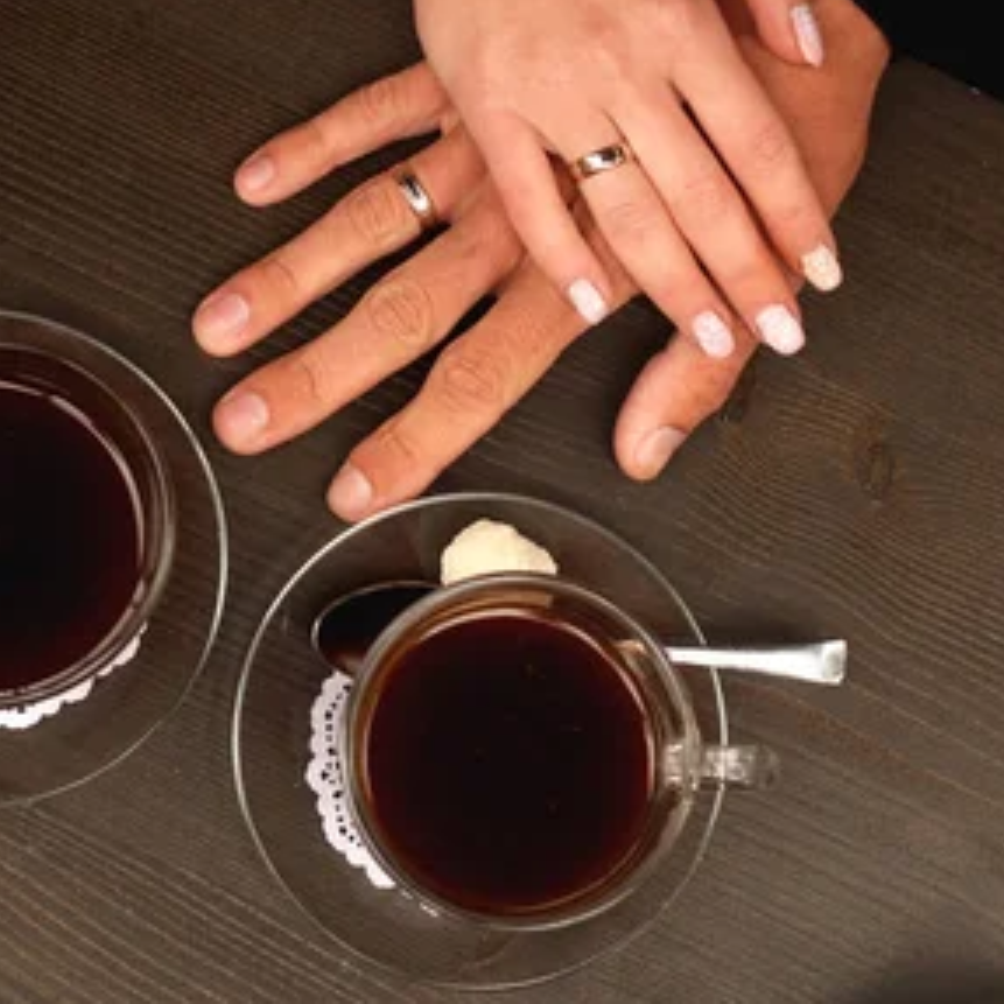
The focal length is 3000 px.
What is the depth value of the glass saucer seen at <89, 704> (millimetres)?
777
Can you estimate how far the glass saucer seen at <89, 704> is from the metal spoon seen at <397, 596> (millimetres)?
85
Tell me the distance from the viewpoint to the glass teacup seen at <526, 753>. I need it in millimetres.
780
